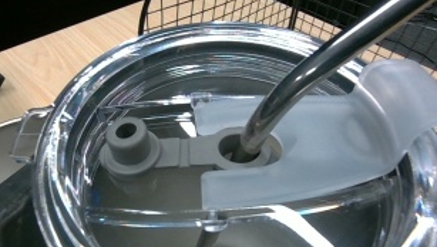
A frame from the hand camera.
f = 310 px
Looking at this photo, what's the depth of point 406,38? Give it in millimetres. 1601 millimetres.
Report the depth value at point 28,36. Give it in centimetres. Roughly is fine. 79 centimetres.
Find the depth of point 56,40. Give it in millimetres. 412 millimetres.
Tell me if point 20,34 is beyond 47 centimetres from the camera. Yes.
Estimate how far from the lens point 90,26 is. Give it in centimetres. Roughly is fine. 44 centimetres.
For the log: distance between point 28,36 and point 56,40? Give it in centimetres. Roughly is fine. 49 centimetres.
